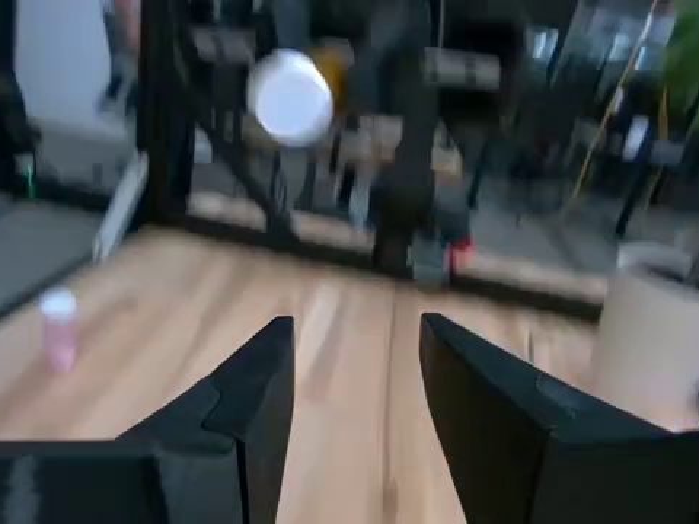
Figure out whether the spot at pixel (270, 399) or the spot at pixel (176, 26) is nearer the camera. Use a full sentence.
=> In the depth comparison of the spot at pixel (176, 26) and the spot at pixel (270, 399), the closer one is the spot at pixel (270, 399).
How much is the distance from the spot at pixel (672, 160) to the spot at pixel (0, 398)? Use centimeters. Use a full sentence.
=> The distance separating the spot at pixel (672, 160) and the spot at pixel (0, 398) is roughly 475.0 centimetres.
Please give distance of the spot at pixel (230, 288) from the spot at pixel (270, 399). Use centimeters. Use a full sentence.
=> The vector from the spot at pixel (230, 288) to the spot at pixel (270, 399) has a length of 52.8 centimetres.
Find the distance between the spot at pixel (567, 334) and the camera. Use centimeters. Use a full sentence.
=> The distance between the lens and the spot at pixel (567, 334) is 64.1 centimetres.
